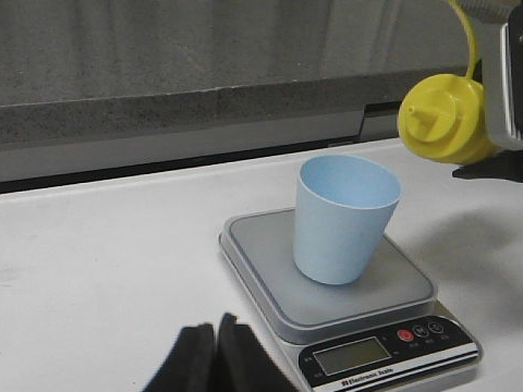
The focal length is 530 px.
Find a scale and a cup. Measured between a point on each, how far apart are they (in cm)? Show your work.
Scale: pixel (372, 338), depth ≈ 40.0 cm
Cup: pixel (348, 195), depth ≈ 42.9 cm
Difference across the image ≈ 10.9 cm
Depth difference = 42.9 - 40.0 = 2.9 cm
Straight-line distance = √(difference across the image² + depth difference²) = √(10.9² + 2.9²) = 11.3 cm
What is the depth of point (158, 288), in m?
0.459
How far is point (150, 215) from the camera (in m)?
0.547
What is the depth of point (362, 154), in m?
0.690
